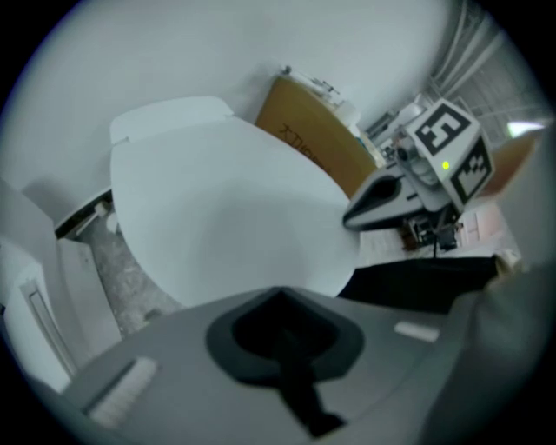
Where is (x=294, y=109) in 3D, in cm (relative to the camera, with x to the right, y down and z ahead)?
(7.9, -57.6, 52.9)

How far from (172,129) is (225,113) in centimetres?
20.1

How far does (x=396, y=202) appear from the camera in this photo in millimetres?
119

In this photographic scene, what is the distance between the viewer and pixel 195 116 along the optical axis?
29.4 cm

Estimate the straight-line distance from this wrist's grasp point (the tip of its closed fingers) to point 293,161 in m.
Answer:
0.28

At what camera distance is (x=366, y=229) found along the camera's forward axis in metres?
0.15

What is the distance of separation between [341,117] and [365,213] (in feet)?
2.03

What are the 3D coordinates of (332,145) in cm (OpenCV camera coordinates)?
(24.2, -35.3, 51.3)

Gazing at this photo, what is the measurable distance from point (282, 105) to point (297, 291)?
0.82 m

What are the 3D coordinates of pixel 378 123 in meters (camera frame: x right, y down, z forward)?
(2.272, -2.284, 2.104)

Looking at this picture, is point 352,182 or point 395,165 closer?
point 395,165

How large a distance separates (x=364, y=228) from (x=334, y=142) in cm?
52.2

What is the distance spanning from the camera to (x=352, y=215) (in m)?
0.16

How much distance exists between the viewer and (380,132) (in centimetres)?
232.0

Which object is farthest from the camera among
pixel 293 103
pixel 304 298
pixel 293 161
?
pixel 293 103

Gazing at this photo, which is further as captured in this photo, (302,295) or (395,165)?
(395,165)

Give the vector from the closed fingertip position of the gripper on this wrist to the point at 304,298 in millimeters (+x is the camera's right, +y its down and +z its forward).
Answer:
(11, -1, -25)

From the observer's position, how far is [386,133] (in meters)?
2.44

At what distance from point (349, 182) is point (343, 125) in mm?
249

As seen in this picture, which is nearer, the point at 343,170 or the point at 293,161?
the point at 293,161

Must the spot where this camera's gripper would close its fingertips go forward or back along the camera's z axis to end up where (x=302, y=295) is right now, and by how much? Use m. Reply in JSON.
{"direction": "back", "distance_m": 0.020}

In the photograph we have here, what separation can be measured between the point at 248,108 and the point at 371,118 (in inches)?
104.02

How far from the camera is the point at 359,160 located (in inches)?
18.48

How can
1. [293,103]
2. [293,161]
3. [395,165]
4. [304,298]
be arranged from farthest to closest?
[293,103] > [293,161] > [395,165] > [304,298]

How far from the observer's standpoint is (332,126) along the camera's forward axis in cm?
46.8

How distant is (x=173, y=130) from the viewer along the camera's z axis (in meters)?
0.24
